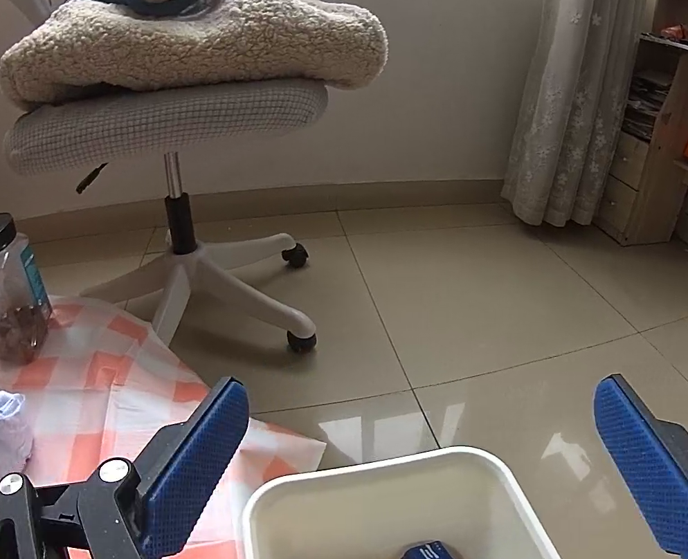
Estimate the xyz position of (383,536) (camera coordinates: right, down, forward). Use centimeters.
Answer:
(2.8, 26.2, 37.8)

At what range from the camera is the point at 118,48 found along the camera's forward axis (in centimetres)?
40.1

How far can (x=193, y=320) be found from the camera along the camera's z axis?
89.7 cm

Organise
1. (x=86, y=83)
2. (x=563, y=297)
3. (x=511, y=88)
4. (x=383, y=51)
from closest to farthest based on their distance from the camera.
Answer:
1. (x=86, y=83)
2. (x=383, y=51)
3. (x=563, y=297)
4. (x=511, y=88)

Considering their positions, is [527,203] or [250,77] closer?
[250,77]

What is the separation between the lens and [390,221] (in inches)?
51.79

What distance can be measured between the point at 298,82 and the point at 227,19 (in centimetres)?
13.1

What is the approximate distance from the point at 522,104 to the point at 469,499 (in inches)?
46.24

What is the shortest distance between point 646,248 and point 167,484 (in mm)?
1563

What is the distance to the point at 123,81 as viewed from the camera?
432mm

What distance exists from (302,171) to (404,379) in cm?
77.9

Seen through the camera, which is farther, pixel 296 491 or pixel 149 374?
pixel 149 374

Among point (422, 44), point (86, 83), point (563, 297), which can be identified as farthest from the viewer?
point (422, 44)

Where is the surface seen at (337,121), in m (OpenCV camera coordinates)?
(-0.031, -0.474, 1.229)

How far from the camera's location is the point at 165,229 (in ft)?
4.15

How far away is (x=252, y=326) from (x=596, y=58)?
3.714 feet

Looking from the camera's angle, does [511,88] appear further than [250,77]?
Yes

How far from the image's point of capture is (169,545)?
7.1cm

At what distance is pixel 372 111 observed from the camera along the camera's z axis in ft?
4.04

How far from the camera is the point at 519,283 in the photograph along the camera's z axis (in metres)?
1.03

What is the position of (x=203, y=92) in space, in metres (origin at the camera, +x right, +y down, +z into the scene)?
(-0.179, -0.221, 0.464)

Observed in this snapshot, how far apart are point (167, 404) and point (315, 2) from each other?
0.55 m

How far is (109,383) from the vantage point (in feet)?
1.30
